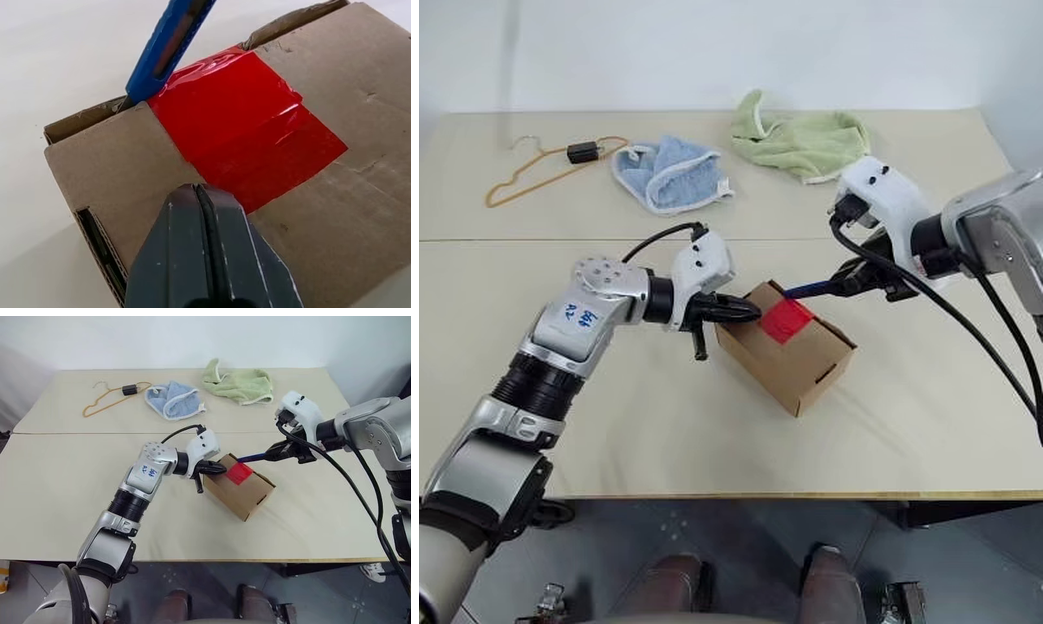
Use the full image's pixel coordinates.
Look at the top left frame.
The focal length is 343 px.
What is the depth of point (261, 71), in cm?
12.6
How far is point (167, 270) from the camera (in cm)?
6.1
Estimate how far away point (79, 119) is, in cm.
12.1
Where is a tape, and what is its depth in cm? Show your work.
Pixel: (247, 126)
Edges: (188, 67), (295, 186)
Apparent size = sqrt((295 - 188)^2 + (186 - 67)^2) = 160 px
Real size: about 5.7 cm
Distance from the camera = focal length * real size / apparent size = 343 * 5.7 / 160 = 12.2 cm
